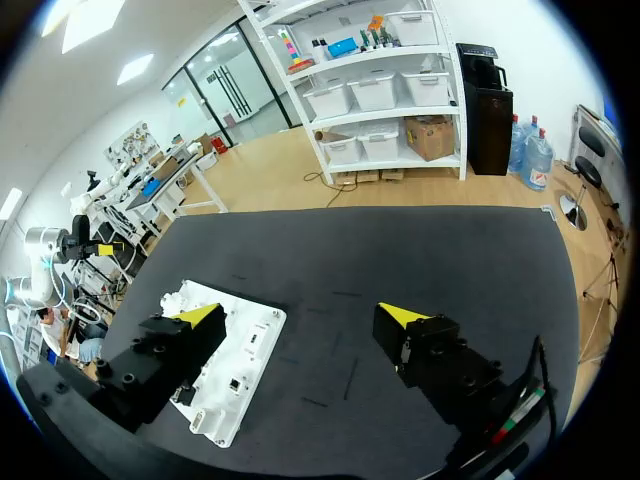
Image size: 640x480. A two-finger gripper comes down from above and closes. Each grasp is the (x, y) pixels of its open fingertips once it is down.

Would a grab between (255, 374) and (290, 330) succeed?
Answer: No

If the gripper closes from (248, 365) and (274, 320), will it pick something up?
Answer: Yes

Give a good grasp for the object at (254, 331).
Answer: [[247, 330], [272, 352]]

